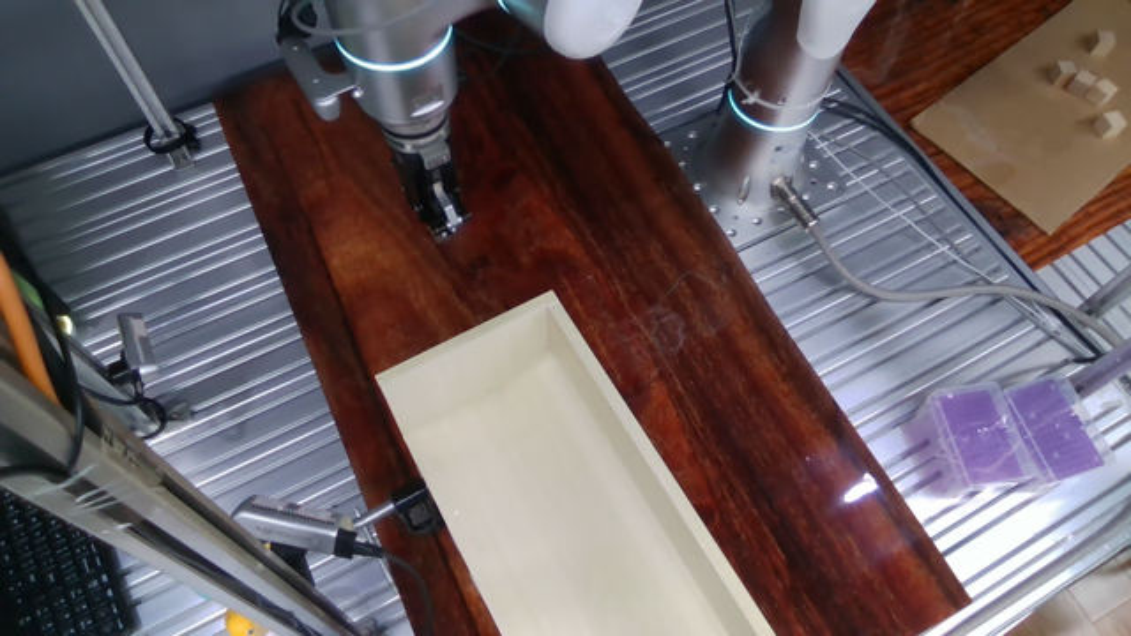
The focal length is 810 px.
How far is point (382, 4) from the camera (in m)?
0.625
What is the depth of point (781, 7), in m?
0.929
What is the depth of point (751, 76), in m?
1.031
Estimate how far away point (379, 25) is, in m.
0.643
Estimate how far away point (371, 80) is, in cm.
70.5
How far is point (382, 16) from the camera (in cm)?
63.5
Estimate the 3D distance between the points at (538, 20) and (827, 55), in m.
0.482
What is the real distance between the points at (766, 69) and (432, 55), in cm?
48.5
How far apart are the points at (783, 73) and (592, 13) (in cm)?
45.2
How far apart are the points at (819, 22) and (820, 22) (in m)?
0.002
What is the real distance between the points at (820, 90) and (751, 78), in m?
0.089
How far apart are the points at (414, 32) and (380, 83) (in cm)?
6.7
